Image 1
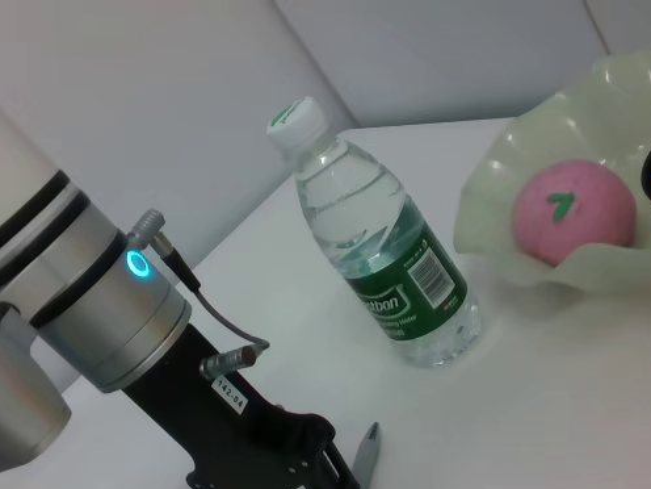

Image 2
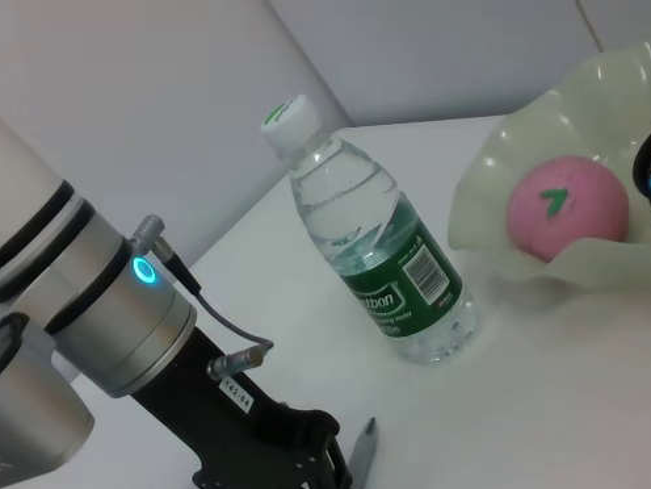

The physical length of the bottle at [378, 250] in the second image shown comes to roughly 0.181 m.
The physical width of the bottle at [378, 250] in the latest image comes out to 0.059 m.
